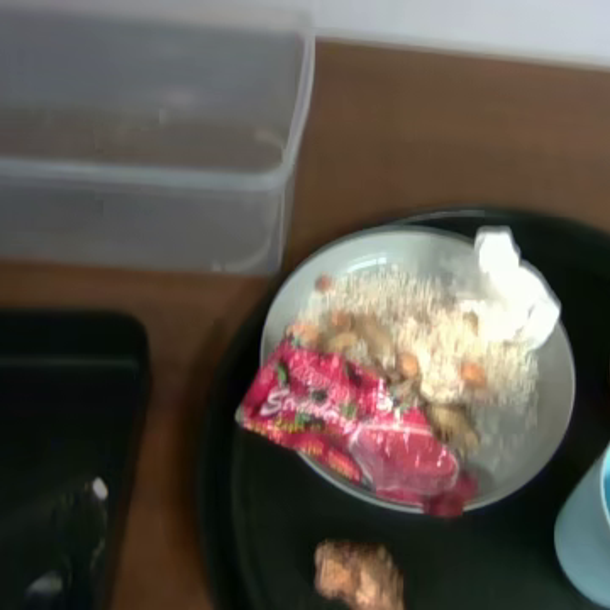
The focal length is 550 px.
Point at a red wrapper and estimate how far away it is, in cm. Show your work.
Pixel: (317, 405)
Opposite edges: (258, 374), (473, 483)
Size in the image = sqrt((473 - 258)^2 + (483 - 374)^2) = 241 px
True size: about 12.6 cm
Depth = focal length * true size / size in the image = 550 * 12.6 / 241 = 28.8 cm
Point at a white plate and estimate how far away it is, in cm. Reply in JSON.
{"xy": [415, 248], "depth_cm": 38.1}
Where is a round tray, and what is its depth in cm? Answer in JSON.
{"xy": [475, 560], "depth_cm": 28.4}
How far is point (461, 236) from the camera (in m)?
0.403
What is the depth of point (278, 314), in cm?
33.6
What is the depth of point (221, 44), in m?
0.410
